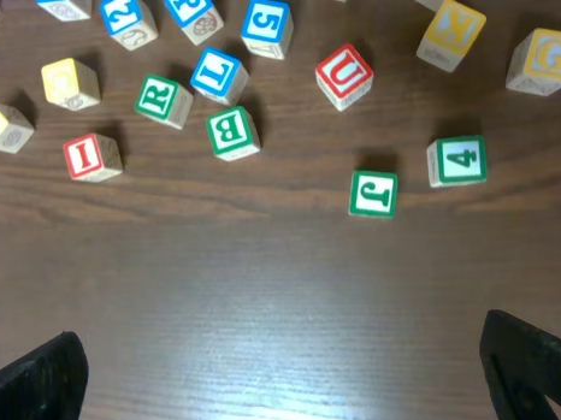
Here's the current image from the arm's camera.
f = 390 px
<question>Counting items across the picture from one side, which side, right or left, should you count from for the yellow-topped cube near column 0, row 126 to be counted before the yellow block near column 556, row 47?</question>
<answer>Left</answer>
<question>The arm must reach the yellow block near column 556, row 47, starting from the yellow-topped cube near column 0, row 126; which direction across the image is that, right or left?</question>
<answer>Right</answer>
